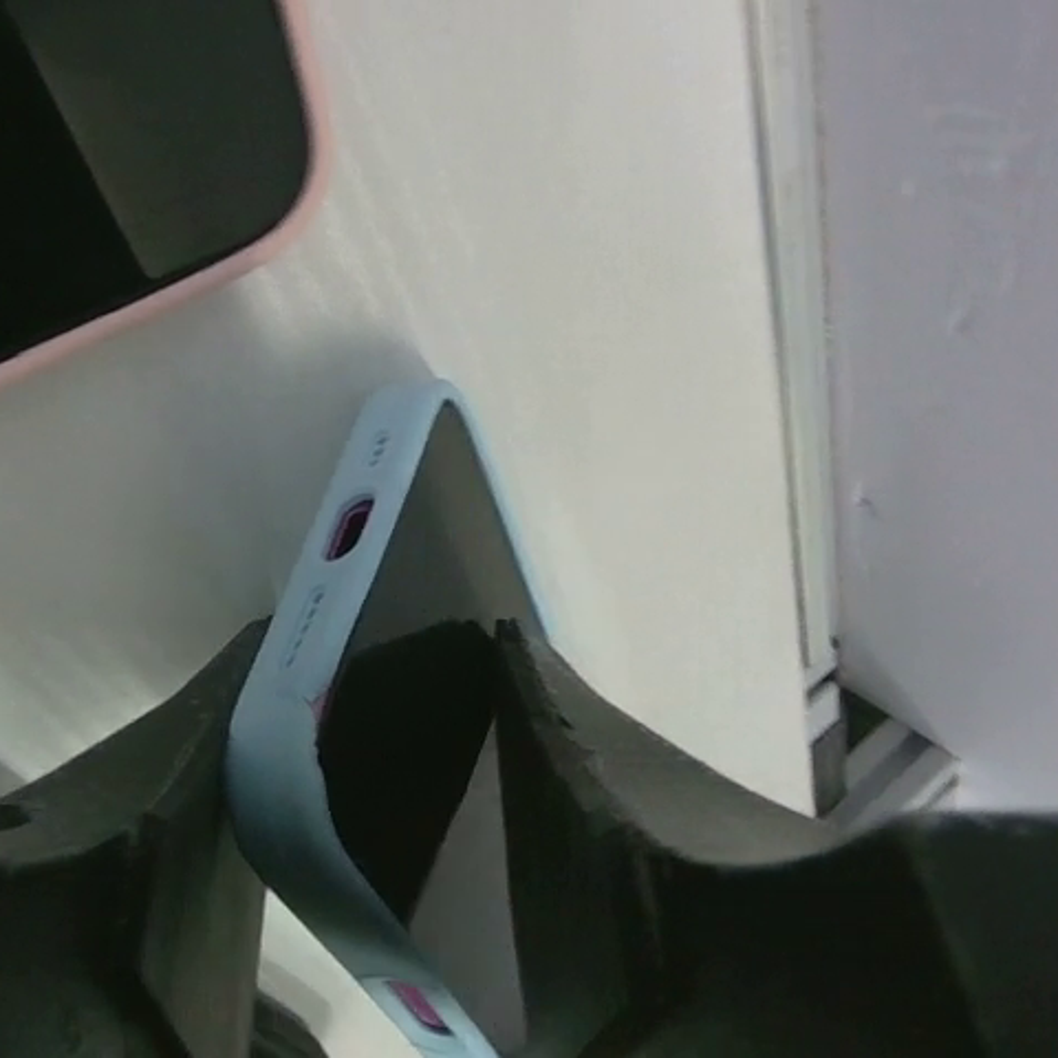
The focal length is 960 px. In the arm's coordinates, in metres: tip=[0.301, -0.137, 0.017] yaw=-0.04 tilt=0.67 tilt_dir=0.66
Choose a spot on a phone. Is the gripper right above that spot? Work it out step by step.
Phone: at (342, 776)
Going straight down, the gripper lands at: (384, 638)
Error right in the image ≈ -0.028 m
Error up in the image ≈ 0.014 m (measured in the arm's xy plane; from this camera angle, the point appears below the landing spot)
Image right, in the arm's axes = (cos(yaw), sin(yaw)) = (cos(-0.04), sin(-0.04)) = (0.999, -0.040)
Image up, in the arm's axes = (-sin(yaw), cos(yaw)) = (0.040, 0.999)
Move = error right × image right + error up × image up = -0.028 × (0.999, -0.040) + 0.014 × (0.040, 0.999) = (-0.027, 0.015) m
New position = tip + move = (0.301, -0.137) + (-0.027, 0.015) = (0.274, -0.122) m
Length of the move = √((-0.027)² + 0.015²) = 0.031 m
Lined up (within 0.02 m)? 0.031 ≥ 0.02, so no
